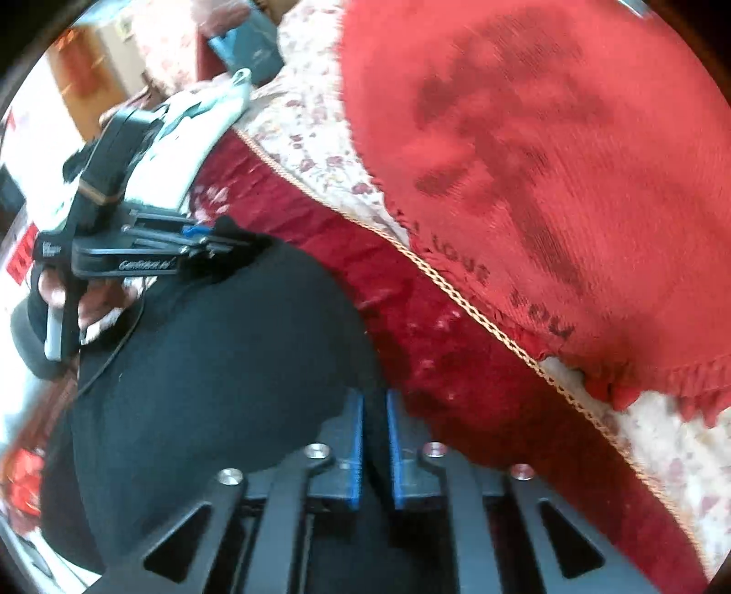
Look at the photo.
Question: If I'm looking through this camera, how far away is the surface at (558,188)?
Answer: 3.6 inches.

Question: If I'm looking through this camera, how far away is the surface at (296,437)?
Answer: 5.1 inches.

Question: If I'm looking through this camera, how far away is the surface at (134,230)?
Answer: 5.3 inches.

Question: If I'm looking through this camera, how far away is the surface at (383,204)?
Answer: 11.7 inches.

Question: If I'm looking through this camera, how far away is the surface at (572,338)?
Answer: 5.2 inches.

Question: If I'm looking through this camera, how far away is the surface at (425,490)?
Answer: 2.6 inches.

